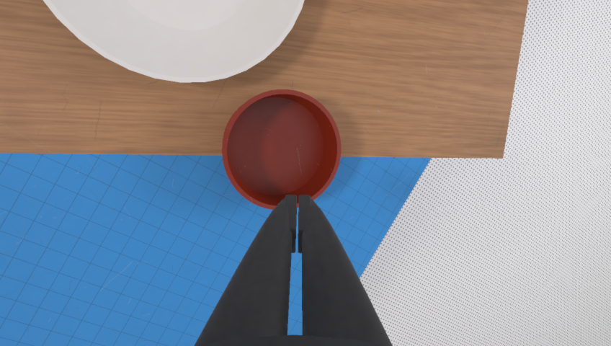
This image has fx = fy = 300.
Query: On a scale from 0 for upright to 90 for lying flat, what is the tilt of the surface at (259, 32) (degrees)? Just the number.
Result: 58
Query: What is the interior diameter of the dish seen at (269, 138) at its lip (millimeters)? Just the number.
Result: 78
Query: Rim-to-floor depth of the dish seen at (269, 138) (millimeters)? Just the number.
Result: 29
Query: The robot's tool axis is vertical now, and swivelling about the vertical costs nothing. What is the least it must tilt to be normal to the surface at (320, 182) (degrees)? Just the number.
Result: 88
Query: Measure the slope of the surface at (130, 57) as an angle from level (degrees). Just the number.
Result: 32
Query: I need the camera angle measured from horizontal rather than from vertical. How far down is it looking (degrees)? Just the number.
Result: 71
